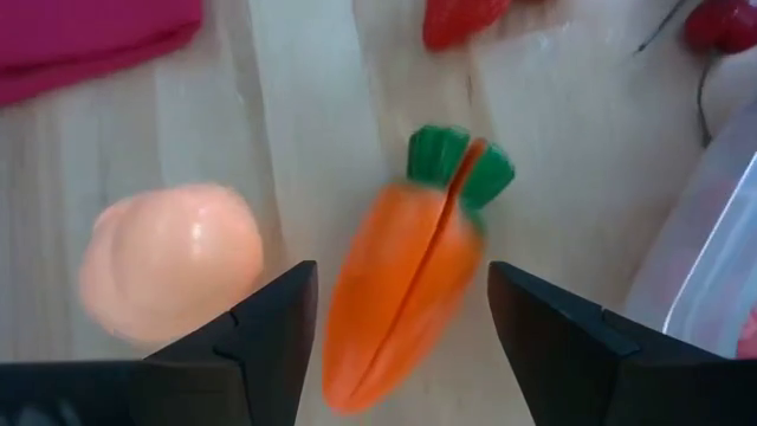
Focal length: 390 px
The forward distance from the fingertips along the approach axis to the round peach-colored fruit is 18 millimeters.
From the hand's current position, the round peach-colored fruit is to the left.
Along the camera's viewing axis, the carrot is 113 millimeters out.
